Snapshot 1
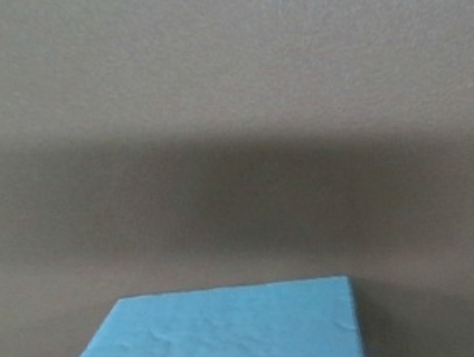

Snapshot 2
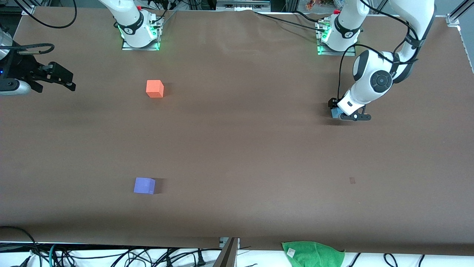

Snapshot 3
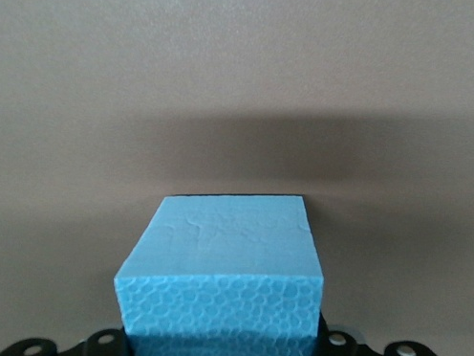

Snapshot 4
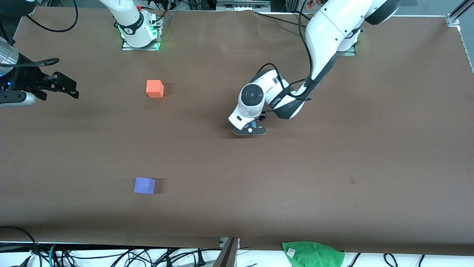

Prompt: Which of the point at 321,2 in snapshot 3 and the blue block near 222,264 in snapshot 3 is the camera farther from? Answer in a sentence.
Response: The point at 321,2 in snapshot 3 lies farther out.

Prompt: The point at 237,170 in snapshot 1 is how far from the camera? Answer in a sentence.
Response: The camera is 5.9in from the point at 237,170 in snapshot 1.

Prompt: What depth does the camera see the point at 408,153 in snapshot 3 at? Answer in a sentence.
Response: The point at 408,153 in snapshot 3 sits about 6.1in away.

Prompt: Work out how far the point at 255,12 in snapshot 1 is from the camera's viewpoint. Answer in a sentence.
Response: I'd say 5.5in.

